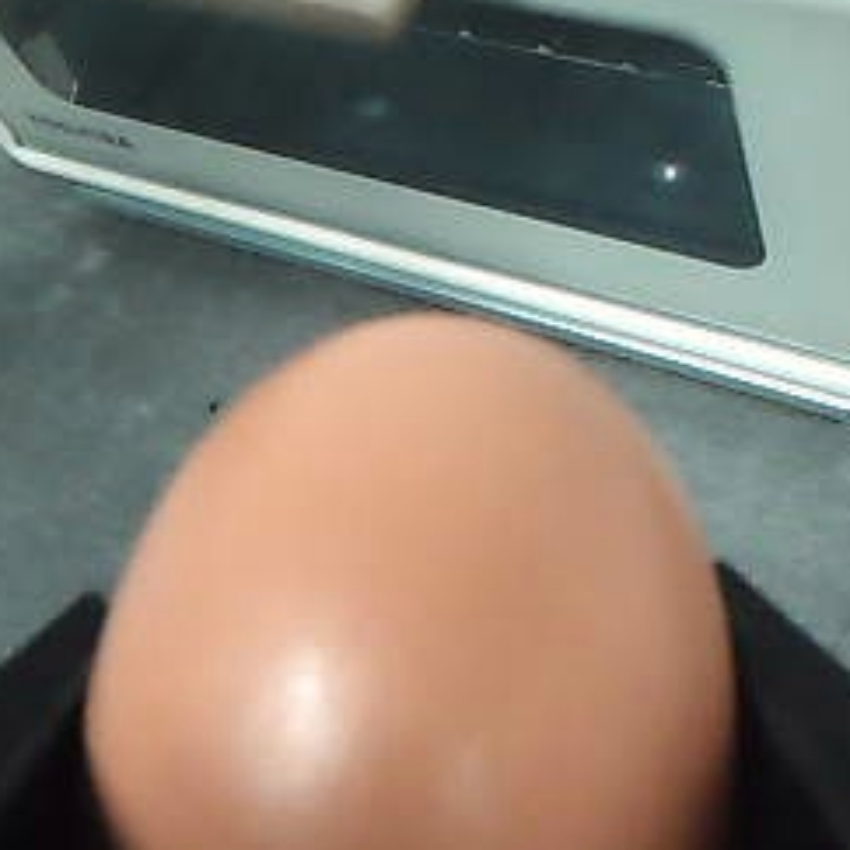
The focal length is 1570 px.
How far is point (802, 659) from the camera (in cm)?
10.4
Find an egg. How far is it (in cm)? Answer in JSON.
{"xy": [414, 708], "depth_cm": 8.5}
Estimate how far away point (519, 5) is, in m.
0.327
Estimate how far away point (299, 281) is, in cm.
49.2
